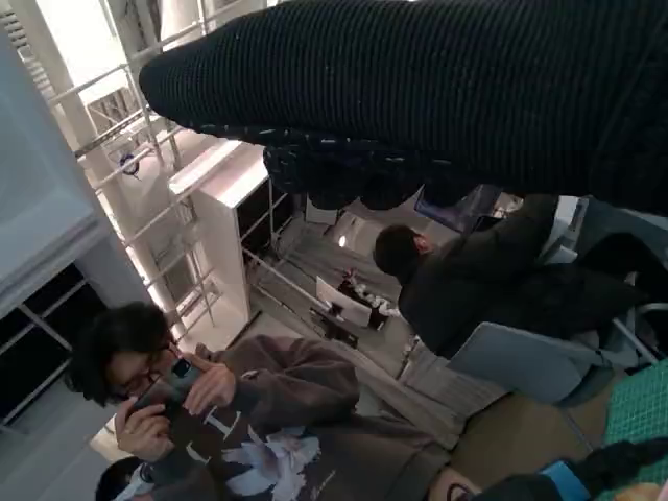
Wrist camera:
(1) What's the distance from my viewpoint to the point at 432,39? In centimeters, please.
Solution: Depth: 6.5 centimeters.
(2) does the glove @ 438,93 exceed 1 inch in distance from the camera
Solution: yes
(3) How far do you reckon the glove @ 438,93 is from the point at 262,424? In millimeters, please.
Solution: Straight line: 755 millimeters.
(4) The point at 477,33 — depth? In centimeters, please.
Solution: Around 6.3 centimeters.
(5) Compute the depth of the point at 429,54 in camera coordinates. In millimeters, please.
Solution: Estimated at 65 millimeters.
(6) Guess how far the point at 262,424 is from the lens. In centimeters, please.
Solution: Maybe 73.1 centimeters.
